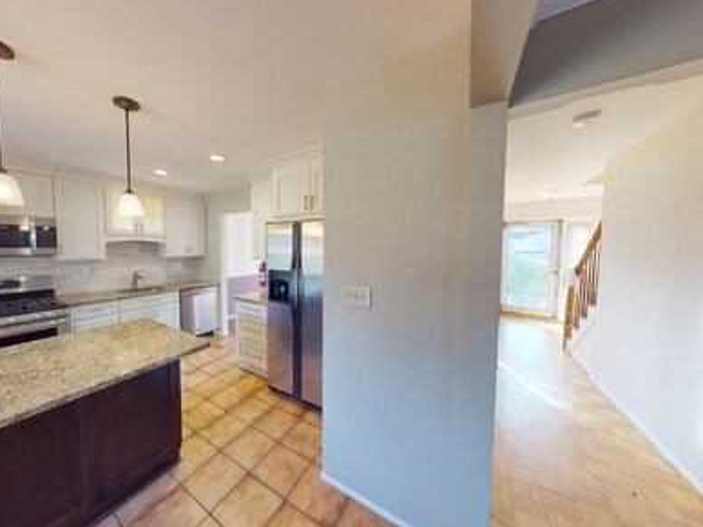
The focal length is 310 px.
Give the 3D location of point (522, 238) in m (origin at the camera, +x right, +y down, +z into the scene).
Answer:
(3.00, -0.50, 6.64)

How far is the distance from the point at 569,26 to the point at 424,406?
1649mm

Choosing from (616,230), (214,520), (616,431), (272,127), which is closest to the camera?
(214,520)

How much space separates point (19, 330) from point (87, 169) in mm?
1723

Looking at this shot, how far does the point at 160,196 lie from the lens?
3.49 meters

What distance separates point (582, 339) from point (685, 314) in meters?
1.99

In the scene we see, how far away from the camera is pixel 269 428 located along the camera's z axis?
227 cm

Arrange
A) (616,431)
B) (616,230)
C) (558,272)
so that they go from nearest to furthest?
(616,431), (616,230), (558,272)

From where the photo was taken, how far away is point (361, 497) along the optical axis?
177 centimetres

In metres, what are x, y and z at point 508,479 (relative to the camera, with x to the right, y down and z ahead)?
(0.87, 1.31, 2.12)

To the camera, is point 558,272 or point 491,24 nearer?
point 491,24

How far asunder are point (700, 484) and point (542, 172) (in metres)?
2.71

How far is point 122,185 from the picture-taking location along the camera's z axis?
3.09m

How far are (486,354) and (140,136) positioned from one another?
2663mm

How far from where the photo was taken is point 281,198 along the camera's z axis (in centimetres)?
259

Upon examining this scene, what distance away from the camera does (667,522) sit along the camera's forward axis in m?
1.98

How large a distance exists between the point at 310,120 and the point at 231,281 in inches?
122

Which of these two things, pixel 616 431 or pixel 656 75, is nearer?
pixel 656 75

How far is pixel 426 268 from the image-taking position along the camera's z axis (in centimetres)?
151

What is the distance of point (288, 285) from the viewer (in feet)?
8.42

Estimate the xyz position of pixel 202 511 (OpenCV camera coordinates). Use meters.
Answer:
(-0.84, 1.33, 1.53)

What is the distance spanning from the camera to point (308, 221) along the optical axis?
7.90 feet

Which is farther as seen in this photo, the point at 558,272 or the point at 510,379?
the point at 558,272
